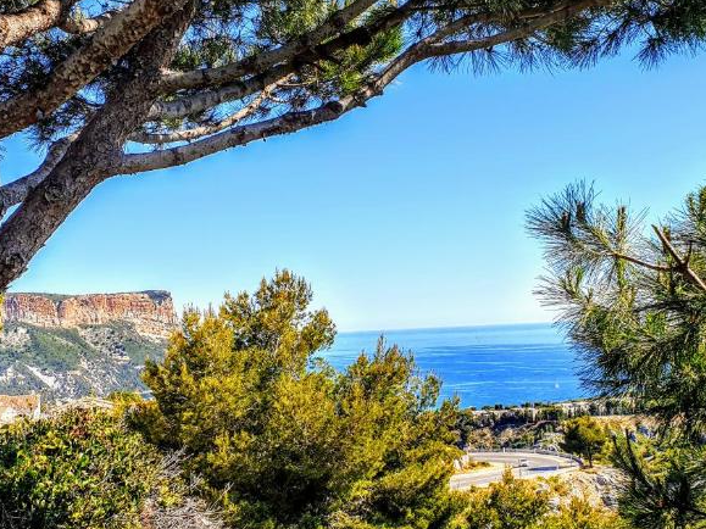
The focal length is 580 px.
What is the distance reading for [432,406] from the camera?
455 inches

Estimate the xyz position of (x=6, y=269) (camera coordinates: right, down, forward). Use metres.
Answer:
(-1.35, 0.02, 2.23)

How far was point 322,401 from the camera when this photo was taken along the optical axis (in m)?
7.93

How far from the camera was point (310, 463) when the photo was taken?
761 cm

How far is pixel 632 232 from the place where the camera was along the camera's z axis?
9.47 ft

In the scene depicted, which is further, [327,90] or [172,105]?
[327,90]

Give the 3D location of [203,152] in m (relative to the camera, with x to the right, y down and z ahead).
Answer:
(-0.73, -0.54, 2.82)

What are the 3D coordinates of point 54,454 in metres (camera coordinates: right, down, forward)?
(-1.62, 1.03, 3.08)

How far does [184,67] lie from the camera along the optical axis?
414 cm

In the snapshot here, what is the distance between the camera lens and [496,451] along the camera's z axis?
3968cm

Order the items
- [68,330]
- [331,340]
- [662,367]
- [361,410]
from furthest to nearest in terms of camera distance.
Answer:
1. [68,330]
2. [331,340]
3. [361,410]
4. [662,367]

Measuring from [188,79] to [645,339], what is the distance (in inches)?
97.6

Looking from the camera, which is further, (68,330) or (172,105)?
(68,330)

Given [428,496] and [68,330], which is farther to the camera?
[68,330]

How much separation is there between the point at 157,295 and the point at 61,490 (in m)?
68.7

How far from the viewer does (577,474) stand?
72.0 feet

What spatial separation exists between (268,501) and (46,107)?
677 centimetres

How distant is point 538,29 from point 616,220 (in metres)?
1.07

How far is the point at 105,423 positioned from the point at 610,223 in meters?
3.14

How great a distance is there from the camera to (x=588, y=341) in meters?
3.24

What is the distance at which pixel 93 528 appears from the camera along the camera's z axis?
8.94ft

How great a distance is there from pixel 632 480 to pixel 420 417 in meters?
8.20

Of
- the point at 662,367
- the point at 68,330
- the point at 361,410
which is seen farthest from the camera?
the point at 68,330
